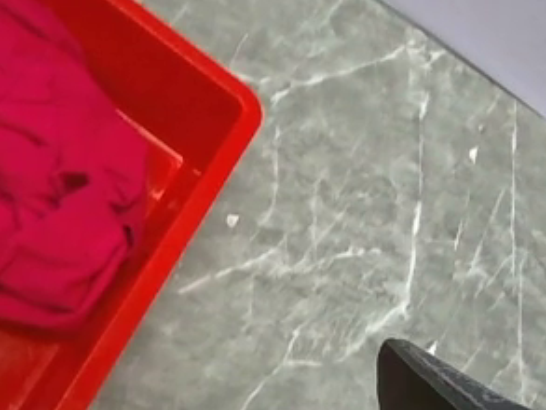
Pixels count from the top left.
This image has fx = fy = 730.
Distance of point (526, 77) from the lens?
70.3 centimetres
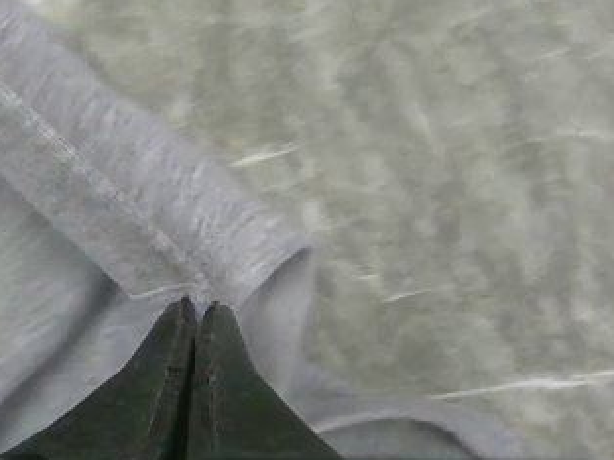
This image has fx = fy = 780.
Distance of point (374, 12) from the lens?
21.9 centimetres
